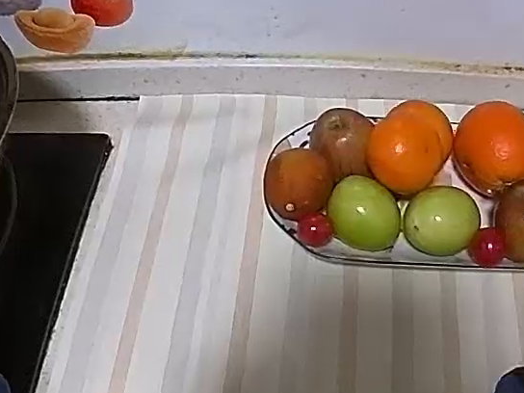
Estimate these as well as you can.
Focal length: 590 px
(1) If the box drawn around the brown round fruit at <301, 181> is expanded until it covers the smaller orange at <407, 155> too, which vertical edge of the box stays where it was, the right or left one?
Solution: left
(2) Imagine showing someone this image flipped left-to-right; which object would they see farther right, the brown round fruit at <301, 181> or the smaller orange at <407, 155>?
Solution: the brown round fruit
